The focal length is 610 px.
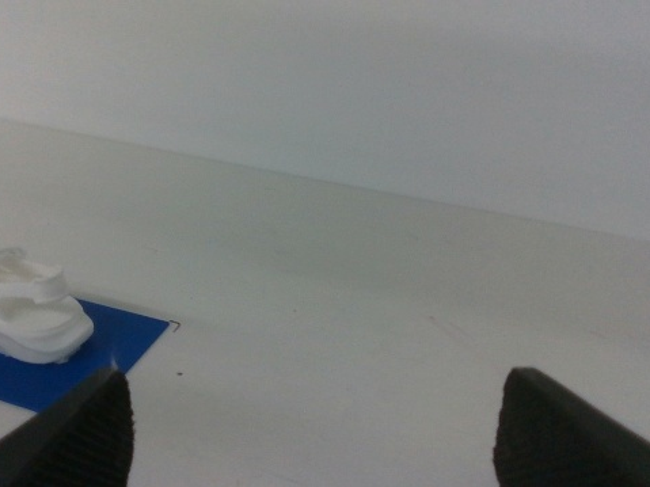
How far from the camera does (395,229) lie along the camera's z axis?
1.911 feet

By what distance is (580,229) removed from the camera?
2.068 feet

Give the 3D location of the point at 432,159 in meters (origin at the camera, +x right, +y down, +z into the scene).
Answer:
(0.109, -0.086, 0.635)

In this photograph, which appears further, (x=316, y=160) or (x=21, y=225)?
(x=316, y=160)

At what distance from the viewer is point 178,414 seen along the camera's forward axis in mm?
339

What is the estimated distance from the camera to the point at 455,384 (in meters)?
0.392

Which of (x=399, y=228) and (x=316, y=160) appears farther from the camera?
(x=316, y=160)

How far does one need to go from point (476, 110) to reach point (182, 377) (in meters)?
0.393

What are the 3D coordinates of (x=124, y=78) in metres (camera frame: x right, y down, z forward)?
(-0.217, -0.179, 0.653)

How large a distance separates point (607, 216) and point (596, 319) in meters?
0.180

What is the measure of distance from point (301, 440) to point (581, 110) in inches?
16.58

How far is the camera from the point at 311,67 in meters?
0.611

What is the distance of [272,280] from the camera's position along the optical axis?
475 millimetres

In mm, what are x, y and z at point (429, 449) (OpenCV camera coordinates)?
(57, 112, 340)

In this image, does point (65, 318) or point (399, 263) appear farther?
point (399, 263)

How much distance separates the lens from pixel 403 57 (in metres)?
0.594

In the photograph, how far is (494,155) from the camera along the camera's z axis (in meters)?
0.620

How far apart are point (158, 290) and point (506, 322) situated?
10.10 inches

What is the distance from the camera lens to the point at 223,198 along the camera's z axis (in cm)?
59.1

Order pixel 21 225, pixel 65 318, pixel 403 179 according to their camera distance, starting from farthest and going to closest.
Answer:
pixel 403 179, pixel 21 225, pixel 65 318

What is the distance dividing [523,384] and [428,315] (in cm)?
35.3

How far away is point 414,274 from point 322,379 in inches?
6.39

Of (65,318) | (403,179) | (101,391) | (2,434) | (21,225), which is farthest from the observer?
(403,179)
